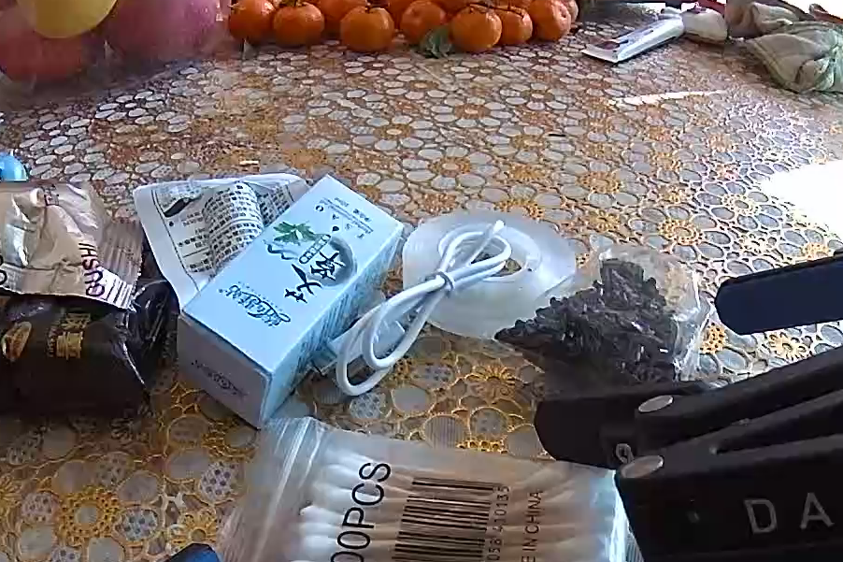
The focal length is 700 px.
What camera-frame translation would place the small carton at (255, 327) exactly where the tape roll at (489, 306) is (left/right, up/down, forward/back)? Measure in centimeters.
Right: 6.5 centimetres / up: 1.0 centimetres / forward: 5.0 centimetres.
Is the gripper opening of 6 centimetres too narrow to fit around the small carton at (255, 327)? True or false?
False.
